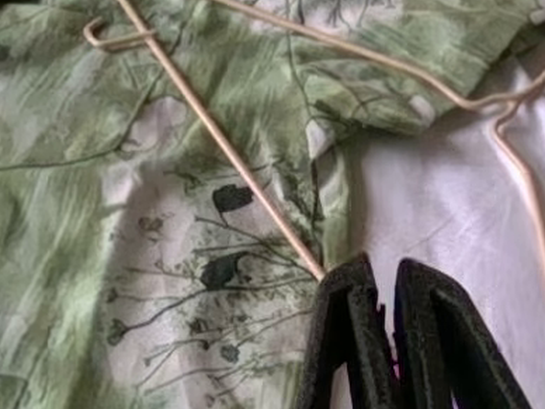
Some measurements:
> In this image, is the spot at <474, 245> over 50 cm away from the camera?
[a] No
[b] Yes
[a]
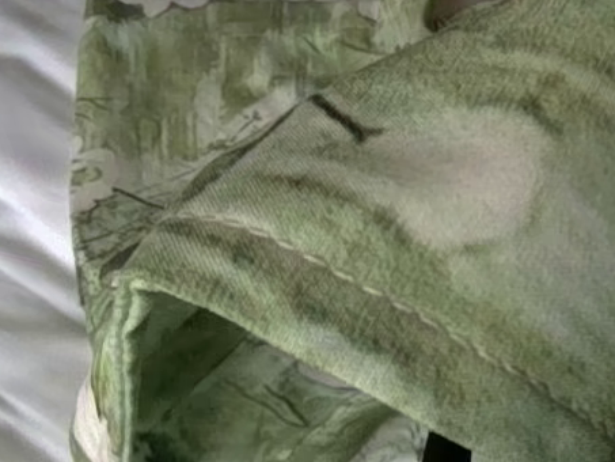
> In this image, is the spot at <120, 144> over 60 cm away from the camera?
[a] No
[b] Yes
[a]
